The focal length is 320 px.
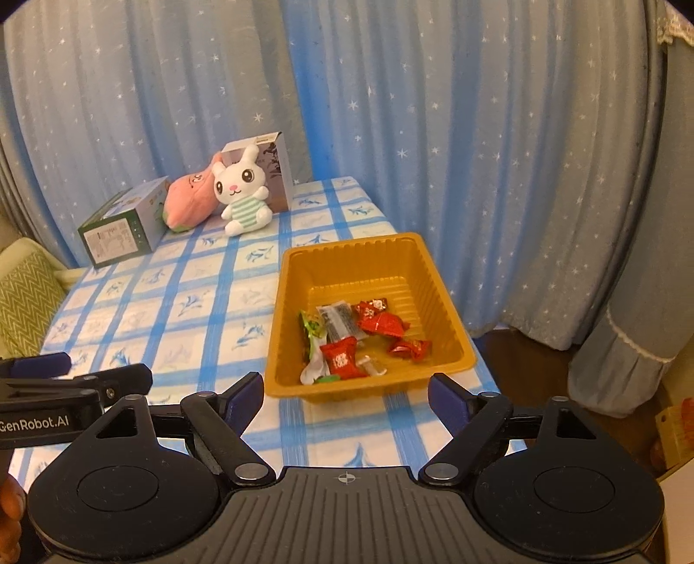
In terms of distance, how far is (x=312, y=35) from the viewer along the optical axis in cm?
67.7

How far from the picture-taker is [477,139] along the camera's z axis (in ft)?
2.678

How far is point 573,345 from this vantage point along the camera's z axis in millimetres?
1240

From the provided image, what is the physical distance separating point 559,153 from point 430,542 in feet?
3.736

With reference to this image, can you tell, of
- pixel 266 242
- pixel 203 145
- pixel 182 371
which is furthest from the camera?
pixel 203 145

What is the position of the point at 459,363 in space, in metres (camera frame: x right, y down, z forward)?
(0.112, 0.062, 0.304)

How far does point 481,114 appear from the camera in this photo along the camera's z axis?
76.3 centimetres

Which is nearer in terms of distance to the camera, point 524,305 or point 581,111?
point 581,111

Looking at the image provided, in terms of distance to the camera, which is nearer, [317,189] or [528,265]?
[317,189]

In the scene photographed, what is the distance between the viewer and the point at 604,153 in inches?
28.16

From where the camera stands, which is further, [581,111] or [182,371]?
[581,111]

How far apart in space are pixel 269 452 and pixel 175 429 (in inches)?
10.79

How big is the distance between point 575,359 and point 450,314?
1162 millimetres

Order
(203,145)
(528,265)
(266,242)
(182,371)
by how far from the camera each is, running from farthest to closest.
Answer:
1. (528,265)
2. (203,145)
3. (266,242)
4. (182,371)

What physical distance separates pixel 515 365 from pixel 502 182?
29.85 inches

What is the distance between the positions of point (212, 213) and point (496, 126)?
33.57 inches

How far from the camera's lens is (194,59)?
0.701 metres

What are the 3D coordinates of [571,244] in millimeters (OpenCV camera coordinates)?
(820, -205, 964)

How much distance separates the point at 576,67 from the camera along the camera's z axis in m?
0.590

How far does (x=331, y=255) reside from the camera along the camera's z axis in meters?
0.505

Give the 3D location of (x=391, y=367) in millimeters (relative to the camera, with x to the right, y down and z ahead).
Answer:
(57, 81, 392)

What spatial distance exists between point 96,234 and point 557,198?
1.395 m

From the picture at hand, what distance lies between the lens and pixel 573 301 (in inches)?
41.96
